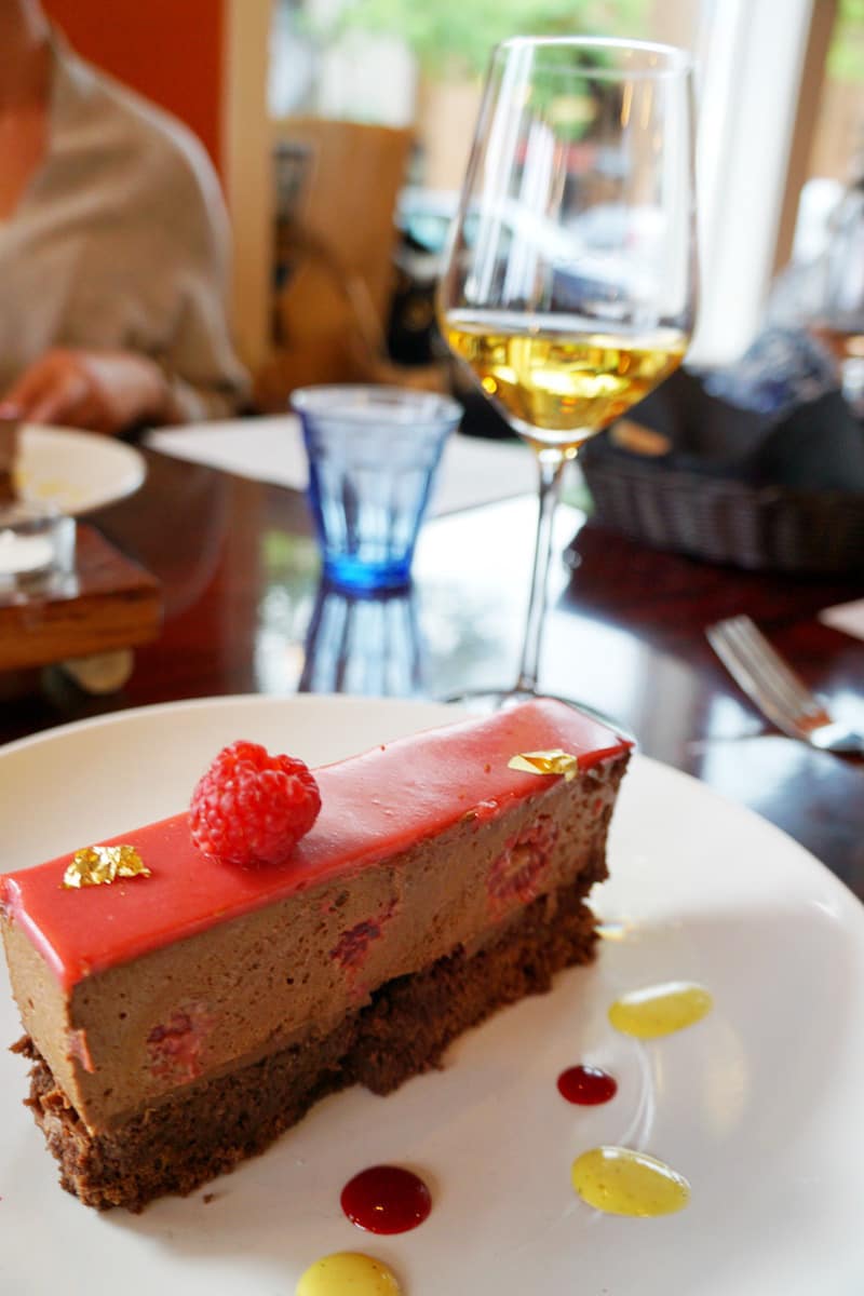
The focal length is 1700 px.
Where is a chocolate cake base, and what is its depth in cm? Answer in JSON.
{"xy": [310, 1067], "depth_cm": 33.2}
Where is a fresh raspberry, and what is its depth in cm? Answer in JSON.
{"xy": [253, 806], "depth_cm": 30.6}
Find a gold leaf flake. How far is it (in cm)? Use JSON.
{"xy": [104, 866], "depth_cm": 30.6}
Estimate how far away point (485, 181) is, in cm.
42.2
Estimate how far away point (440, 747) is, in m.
0.353
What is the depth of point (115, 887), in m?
0.304
